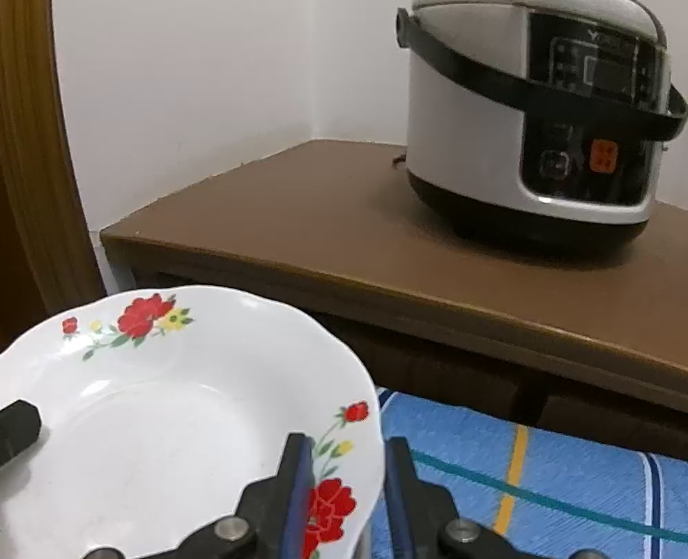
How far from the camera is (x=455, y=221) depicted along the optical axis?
30.6 cm

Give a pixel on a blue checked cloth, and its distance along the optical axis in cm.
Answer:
(632,527), 14.1 cm

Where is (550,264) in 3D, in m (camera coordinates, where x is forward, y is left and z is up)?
(0.272, -0.143, 0.014)

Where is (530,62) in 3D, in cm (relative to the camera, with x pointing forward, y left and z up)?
(20.9, -10.7, 13.0)

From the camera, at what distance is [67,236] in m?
0.31

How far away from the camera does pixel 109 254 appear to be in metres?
0.35

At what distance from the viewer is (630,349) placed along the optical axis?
19.0cm

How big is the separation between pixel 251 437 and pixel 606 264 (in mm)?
275

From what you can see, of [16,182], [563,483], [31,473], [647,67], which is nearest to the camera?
[31,473]

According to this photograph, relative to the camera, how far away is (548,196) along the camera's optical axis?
24.3 cm

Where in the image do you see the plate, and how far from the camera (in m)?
[160, 443], 0.145 m

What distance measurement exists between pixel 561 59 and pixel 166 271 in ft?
1.06

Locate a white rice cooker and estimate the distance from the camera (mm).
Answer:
[537,106], 218 mm

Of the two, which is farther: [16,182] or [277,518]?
[16,182]

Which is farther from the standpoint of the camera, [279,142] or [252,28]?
[279,142]

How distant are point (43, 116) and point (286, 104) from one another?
1.185ft

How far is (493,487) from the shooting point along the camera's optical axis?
0.17 metres

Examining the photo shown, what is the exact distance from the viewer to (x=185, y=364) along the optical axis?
174mm

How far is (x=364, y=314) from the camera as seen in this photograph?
0.843ft

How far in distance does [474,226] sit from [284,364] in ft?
0.63
